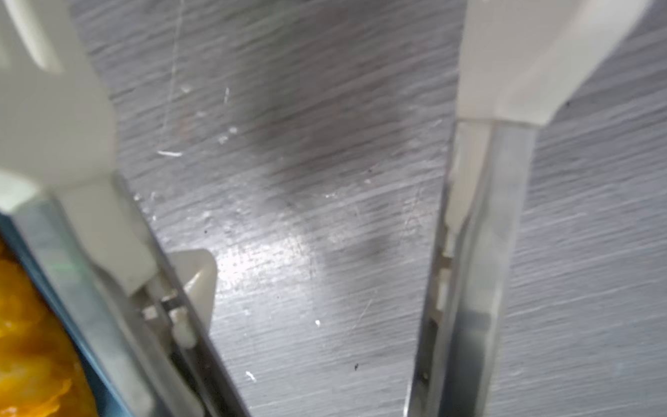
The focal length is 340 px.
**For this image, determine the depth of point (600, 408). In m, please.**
Around 0.160 meters.

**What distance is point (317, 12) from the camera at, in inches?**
Depth: 3.4 inches.

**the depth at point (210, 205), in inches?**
Roughly 4.4 inches.

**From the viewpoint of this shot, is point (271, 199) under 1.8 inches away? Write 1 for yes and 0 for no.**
0

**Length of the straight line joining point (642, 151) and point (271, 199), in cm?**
They're about 11.7 centimeters apart.

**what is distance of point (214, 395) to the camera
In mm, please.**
I'd estimate 76 millimeters.

